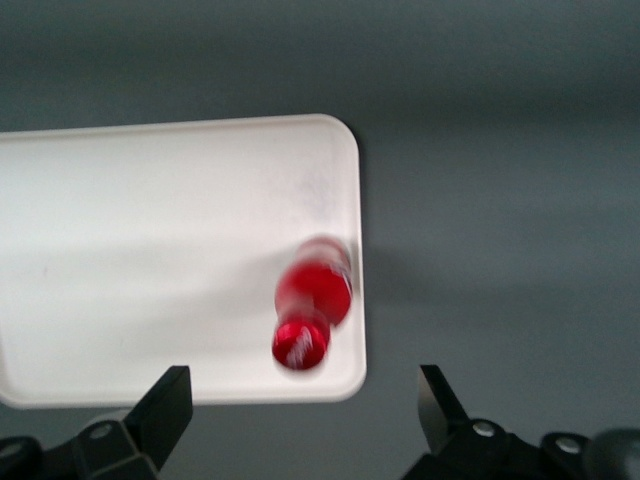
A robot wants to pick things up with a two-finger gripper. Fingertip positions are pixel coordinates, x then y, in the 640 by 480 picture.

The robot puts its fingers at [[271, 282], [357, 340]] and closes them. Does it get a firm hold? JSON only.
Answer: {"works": true}

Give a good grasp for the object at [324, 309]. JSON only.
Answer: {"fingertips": [[261, 309], [352, 323]]}

